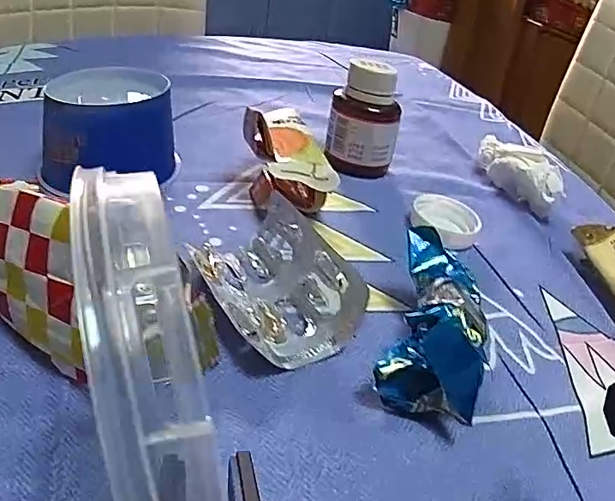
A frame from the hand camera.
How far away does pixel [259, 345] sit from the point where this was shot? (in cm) about 18.6 cm
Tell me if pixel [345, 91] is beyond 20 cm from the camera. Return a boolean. true
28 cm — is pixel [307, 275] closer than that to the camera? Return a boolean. true
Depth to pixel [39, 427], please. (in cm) about 14.7 cm
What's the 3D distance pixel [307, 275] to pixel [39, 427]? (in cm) about 12.0 cm
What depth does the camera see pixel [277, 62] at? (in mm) about 540 mm
